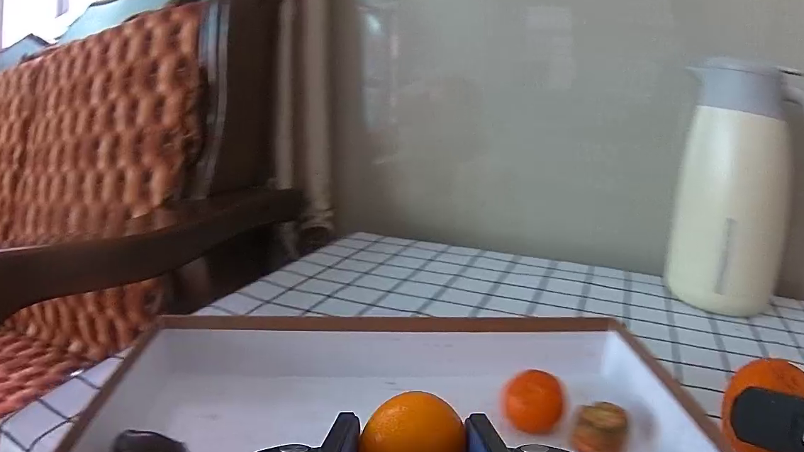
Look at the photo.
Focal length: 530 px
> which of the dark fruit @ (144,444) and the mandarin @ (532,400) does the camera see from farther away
mandarin
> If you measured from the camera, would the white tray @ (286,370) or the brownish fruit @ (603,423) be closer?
brownish fruit
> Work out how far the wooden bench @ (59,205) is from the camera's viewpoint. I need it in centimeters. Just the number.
70.0
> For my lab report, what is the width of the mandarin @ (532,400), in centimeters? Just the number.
4.0
